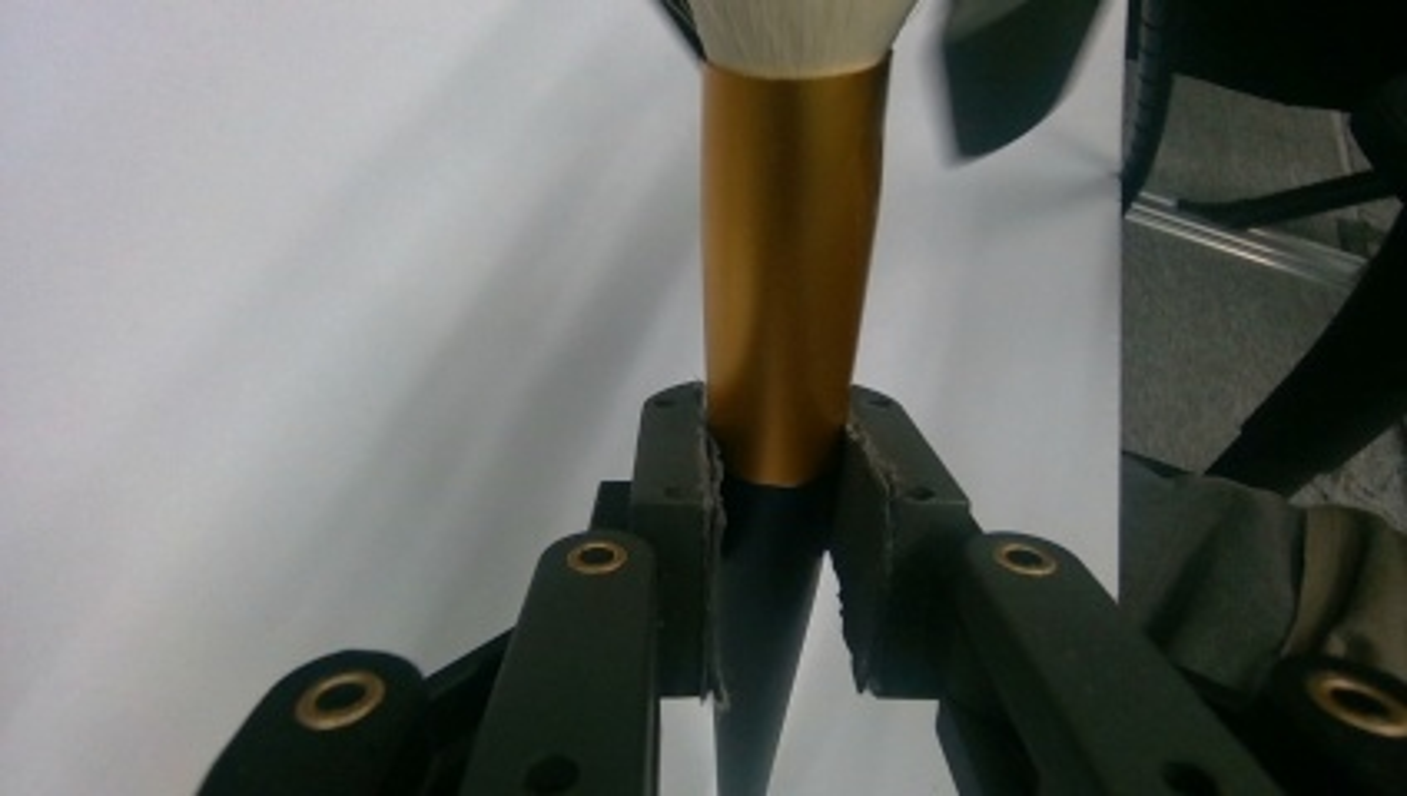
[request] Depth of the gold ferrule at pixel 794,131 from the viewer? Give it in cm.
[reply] 6.8
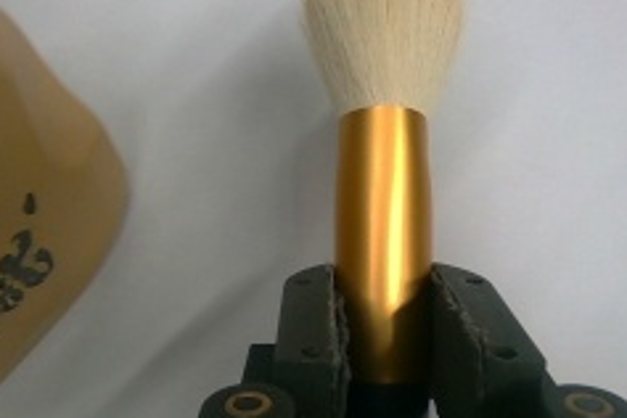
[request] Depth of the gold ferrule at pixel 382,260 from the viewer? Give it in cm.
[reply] 9.1
